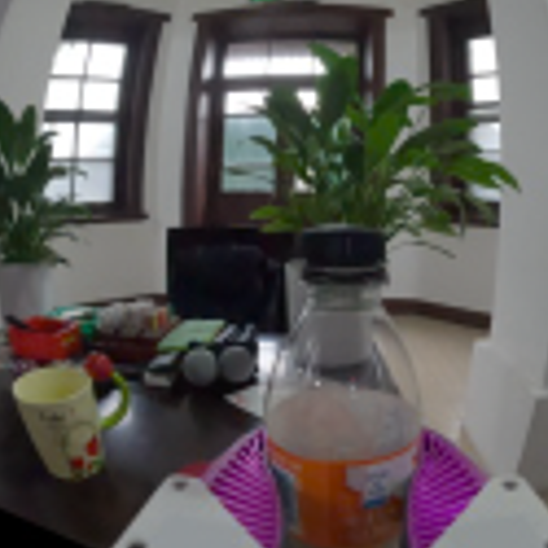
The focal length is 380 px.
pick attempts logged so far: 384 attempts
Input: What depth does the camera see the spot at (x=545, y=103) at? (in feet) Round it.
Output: 3
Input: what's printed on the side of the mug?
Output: red shapes and some writing
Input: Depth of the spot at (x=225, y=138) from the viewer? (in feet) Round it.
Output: 12
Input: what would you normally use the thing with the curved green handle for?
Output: drinking hot drinks
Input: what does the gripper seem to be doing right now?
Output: holding a plastic bottle
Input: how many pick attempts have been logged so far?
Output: 384 pick attempts have been logged so far.
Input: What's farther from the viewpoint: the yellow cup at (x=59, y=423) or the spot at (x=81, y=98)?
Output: spot at (x=81, y=98)
